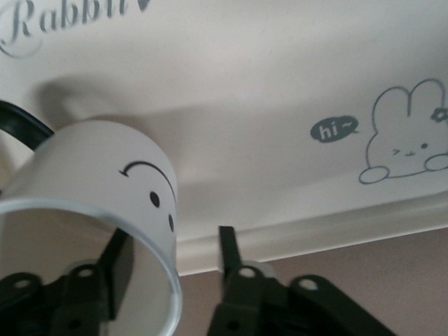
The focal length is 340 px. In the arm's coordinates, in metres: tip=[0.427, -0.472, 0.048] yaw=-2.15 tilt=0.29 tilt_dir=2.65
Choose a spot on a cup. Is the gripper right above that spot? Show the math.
Cup: pixel (96, 178)
Going straight down, the gripper lands at: (174, 256)
Gap right in the picture ~ -0.027 m
Gap up in the picture ~ 0.053 m
Picture right, in the arm's axes = (cos(yaw), sin(yaw)) = (cos(-2.15), sin(-2.15)) = (-0.547, -0.837)
Picture up, in the arm's axes = (-sin(yaw), cos(yaw)) = (0.837, -0.547)
Move = gap right * picture right + gap up * picture up = -0.027 * (-0.547, -0.837) + 0.053 * (0.837, -0.547) = (0.059, -0.006) m
Target = tip + move = (0.427, -0.472) + (0.059, -0.006) = (0.486, -0.478) m
Length of the move = sqrt(0.059**2 + (-0.006)**2) = 0.059 m
Lined up (within 0.02 m)? 0.059 >= 0.02, so no
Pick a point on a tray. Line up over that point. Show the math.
Tray: pixel (290, 50)
Going straight down, the gripper lands at: (174, 256)
Gap right in the picture ~ 0.064 m
Gap up in the picture ~ 0.088 m
Picture right, in the arm's axes = (cos(yaw), sin(yaw)) = (cos(-2.15), sin(-2.15)) = (-0.547, -0.837)
Picture up, in the arm's axes = (-sin(yaw), cos(yaw)) = (0.837, -0.547)
Move = gap right * picture right + gap up * picture up = 0.064 * (-0.547, -0.837) + 0.088 * (0.837, -0.547) = (0.039, -0.102) m
Target = tip + move = (0.427, -0.472) + (0.039, -0.102) = (0.466, -0.574) m
Length of the move = sqrt(0.039**2 + (-0.102)**2) = 0.109 m
Lined up to begin with (within 0.02 m)? 0.109 >= 0.02, so no
